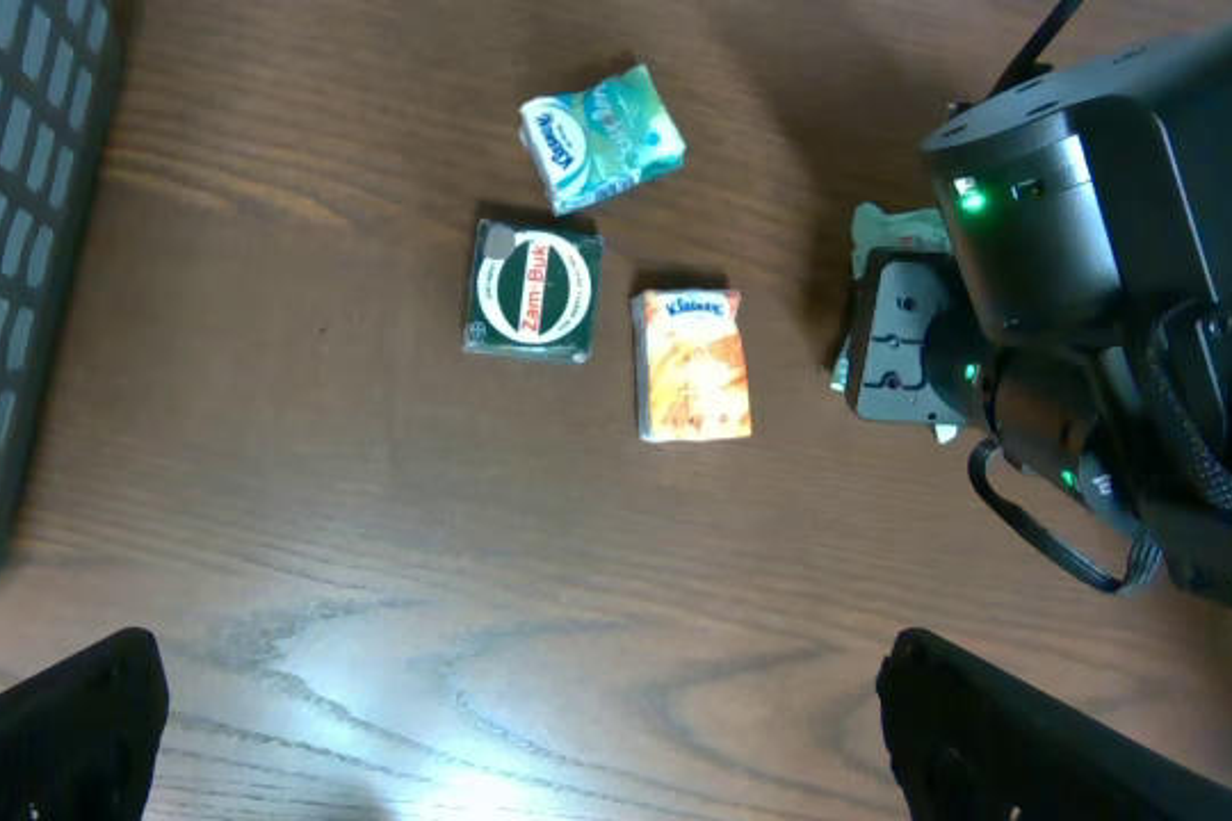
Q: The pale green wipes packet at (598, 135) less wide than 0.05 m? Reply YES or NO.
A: NO
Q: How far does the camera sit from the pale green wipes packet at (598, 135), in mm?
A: 357 mm
